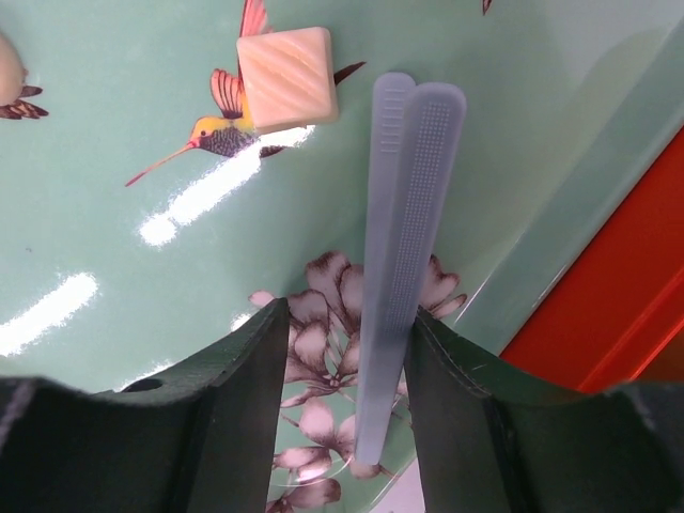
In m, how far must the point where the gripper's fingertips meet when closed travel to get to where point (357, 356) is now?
0.024

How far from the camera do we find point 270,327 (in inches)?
4.58

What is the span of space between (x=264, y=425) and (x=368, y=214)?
7.3 centimetres

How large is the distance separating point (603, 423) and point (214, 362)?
72 mm

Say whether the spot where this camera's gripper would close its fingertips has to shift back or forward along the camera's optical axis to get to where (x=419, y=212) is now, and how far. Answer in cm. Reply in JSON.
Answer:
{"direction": "back", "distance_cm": 5.0}

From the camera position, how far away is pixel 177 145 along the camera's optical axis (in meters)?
0.133

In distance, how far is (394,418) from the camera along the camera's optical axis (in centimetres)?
16.7

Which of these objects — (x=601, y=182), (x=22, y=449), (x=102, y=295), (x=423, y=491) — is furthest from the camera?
(x=102, y=295)

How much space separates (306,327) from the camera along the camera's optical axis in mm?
156

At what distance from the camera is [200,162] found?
0.444 ft

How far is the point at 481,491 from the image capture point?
0.226 feet

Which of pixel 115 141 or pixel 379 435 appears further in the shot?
pixel 379 435

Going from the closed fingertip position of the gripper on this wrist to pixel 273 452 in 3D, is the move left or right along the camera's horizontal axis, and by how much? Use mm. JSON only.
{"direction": "left", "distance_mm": 20}

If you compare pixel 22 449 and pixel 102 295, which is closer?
pixel 22 449

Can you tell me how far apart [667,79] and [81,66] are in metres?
0.176

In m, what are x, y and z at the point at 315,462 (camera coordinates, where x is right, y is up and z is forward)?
(-0.013, -0.087, 0.178)

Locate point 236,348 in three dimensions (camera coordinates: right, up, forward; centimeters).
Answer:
(-2.5, -2.1, 9.7)

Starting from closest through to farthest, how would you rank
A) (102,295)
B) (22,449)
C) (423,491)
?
(22,449)
(423,491)
(102,295)

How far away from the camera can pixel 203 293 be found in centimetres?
15.1

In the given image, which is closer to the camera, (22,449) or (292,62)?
(22,449)

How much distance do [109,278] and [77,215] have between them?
0.024 metres

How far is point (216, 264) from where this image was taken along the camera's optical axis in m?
0.148

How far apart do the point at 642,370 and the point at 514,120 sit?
0.080 metres

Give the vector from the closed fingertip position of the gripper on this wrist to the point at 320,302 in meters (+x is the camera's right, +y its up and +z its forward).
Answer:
(-0.008, 0.001, 0.004)

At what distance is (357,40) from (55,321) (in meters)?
0.147

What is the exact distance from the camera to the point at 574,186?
0.447ft

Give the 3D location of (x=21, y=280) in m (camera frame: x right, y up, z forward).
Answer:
(-0.117, -0.008, 0.149)
